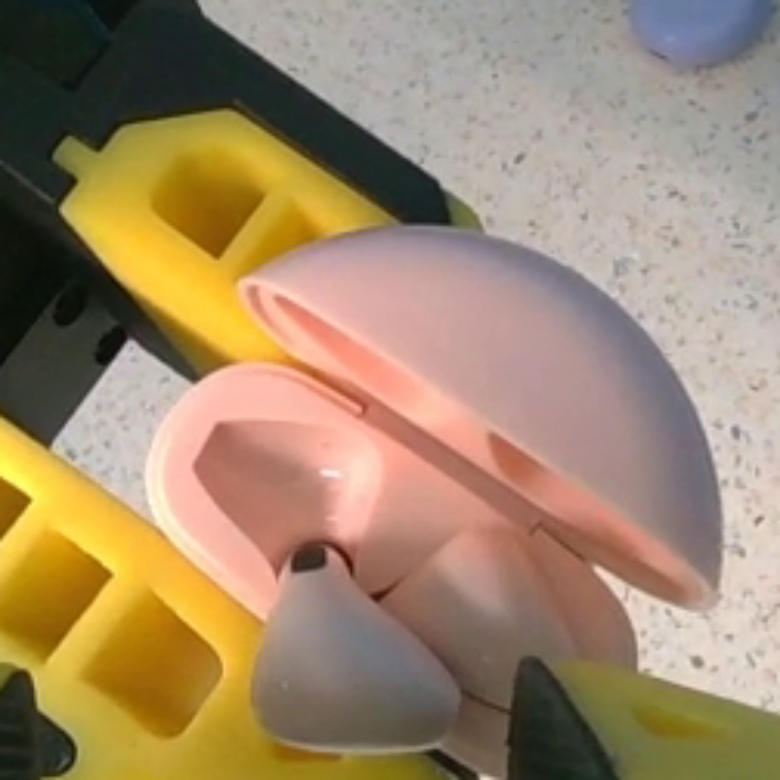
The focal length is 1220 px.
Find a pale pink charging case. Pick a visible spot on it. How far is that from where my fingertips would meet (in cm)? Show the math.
Where the fingertips would meet: at (273, 719), depth ≈ 9.3 cm
Pale pink charging case: at (481, 428), depth ≈ 10.1 cm
Ahead = object depth − fingertip depth = 10.1 − 9.3 = 0.8 cm
Right of the fingertips ≈ 1.7 cm
Down from the fingertips ≈ -2.1 cm
Straight-line distance = √(ahead² + right² + down²) = √(0.8² + 1.7² + (-2.1)²) = 2.8 cm
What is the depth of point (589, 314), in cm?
9.9
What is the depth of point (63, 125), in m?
0.124
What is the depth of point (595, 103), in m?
0.469
